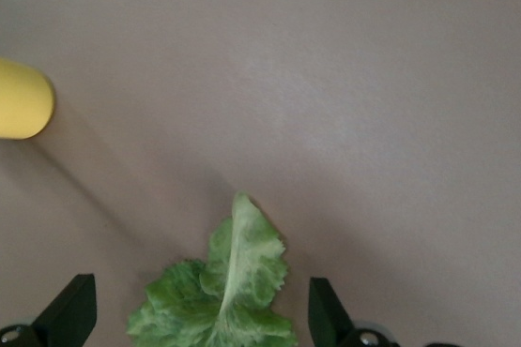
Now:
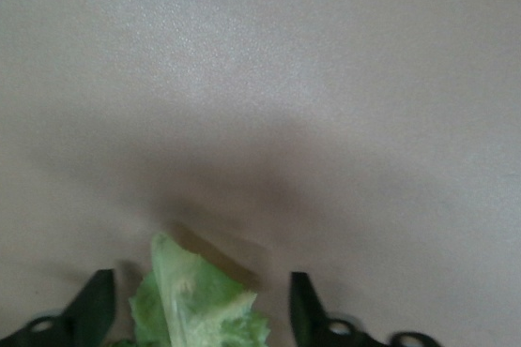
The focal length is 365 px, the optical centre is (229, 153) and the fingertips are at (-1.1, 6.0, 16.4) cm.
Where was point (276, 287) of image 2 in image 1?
[296, 251]
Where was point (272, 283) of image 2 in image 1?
[294, 248]
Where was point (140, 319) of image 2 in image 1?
[213, 246]
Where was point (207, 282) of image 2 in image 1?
[259, 226]
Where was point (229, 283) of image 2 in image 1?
[271, 231]
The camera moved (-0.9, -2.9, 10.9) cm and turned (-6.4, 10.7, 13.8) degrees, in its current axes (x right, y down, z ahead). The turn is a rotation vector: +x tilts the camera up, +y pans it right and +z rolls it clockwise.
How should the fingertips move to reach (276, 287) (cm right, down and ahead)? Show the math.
Same point in image 1: (296, 251)
Lens distortion: small
Without the rotation = (296, 251) rotated by (6.4, -10.7, -13.8) degrees = (243, 197)
Disparity in y = 197 − 287 = -90 px
Pixels from centre = 197 − 153 = 44 px
Depth = (focal length × move down − pixels from centre × move ahead) ÷ disparity = (365 × (-2.9) − 44 × 10.9) ÷ (-90) = (-1058.5 − 479.6) ÷ (-90) = -1538.1 ÷ (-90) = 17.1 cm
Right of the camera = (x − centre x) × depth ÷ focal length = (276 − 229) × 17.1 ÷ 365 = 2.2 cm
Down from the camera = (y − centre y) × depth ÷ focal length = (287 − 153) × 17.1 ÷ 365 = 6.3 cm
Offset = (right, down, depth) − fingertips = (2.2, 6.3, 17.1) − (-1.1, 6.0, 16.4) = (3.3, 0.3, 0.7) cm
If I closed now, would that point be between the fingertips? maybe
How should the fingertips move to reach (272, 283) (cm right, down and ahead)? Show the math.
Same point in image 1: (294, 248)
Lens distortion: small
Without the rotation = (294, 248) rotated by (6.4, -10.7, -13.8) degrees = (240, 195)
Disparity in y = 195 − 283 = -88 px
Pixels from centre = 195 − 153 = 42 px
Depth = (focal length × move down − pixels from centre × move ahead) ÷ disparity = (365 × (-2.9) − 42 × 10.9) ÷ (-88) = (-1058.5 − 457.8) ÷ (-88) = -1516.3 ÷ (-88) = 17.2 cm
Right of the camera = (x − centre x) × depth ÷ focal length = (272 − 229) × 17.2 ÷ 365 = 2.0 cm
Down from the camera = (y − centre y) × depth ÷ focal length = (283 − 153) × 17.2 ÷ 365 = 6.1 cm
Offset = (right, down, depth) − fingertips = (2.0, 6.1, 17.2) − (-1.1, 6.0, 16.4) = (3.1, 0.1, 0.8) cm
If I closed now, would that point be between the fingertips? maybe
